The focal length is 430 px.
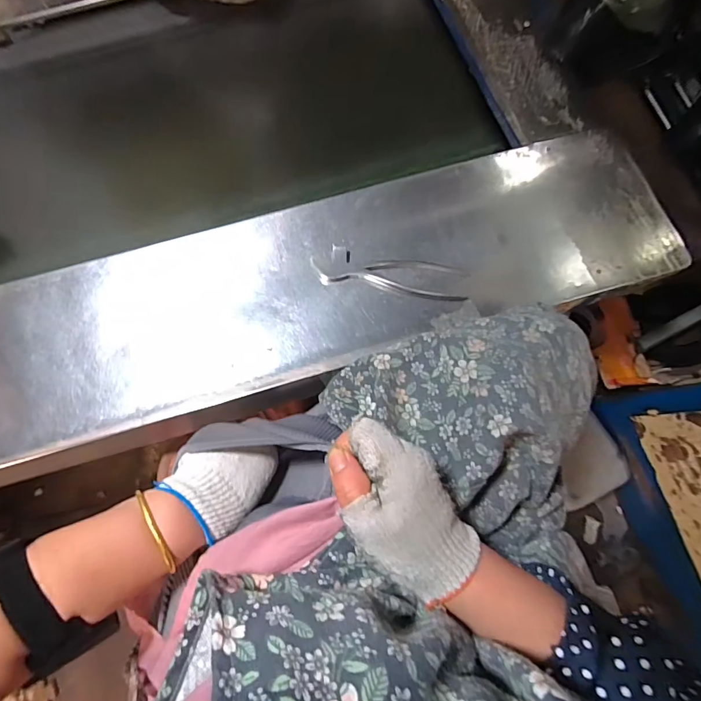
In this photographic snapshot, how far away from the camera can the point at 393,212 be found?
569 mm

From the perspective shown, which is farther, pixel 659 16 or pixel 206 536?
pixel 659 16

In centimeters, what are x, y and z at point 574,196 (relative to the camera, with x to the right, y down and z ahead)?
(29.1, -20.5, 58.8)

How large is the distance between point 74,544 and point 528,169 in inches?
25.51

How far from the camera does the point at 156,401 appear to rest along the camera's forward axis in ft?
1.614

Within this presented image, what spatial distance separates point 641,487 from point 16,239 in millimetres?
1441

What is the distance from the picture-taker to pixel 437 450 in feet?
1.347

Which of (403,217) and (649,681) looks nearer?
(649,681)

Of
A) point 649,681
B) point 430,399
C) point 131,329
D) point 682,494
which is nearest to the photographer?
point 649,681

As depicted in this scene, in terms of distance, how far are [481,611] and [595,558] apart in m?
1.245

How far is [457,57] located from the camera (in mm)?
684

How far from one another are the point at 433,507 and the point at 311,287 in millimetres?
323

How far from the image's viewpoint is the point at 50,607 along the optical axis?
0.903 ft

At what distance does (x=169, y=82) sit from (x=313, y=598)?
82.1 centimetres

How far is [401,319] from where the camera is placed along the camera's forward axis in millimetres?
543

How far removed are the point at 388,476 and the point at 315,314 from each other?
282 millimetres

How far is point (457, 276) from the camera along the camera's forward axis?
567mm

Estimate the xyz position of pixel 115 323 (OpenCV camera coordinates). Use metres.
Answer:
(-0.294, -0.033, 0.505)

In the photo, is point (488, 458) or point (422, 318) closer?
point (488, 458)

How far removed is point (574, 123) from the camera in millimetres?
626

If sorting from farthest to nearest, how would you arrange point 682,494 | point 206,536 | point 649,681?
point 682,494
point 206,536
point 649,681

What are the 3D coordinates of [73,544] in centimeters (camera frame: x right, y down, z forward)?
(-19.5, 13.6, 29.0)

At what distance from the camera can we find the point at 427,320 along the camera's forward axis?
54.5 centimetres
